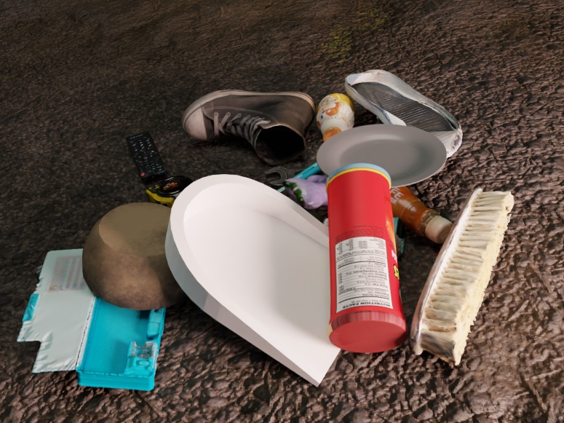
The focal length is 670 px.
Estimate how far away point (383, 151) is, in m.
0.942
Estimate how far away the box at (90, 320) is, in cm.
85.8
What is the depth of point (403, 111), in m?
1.043
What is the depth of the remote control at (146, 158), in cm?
119.2
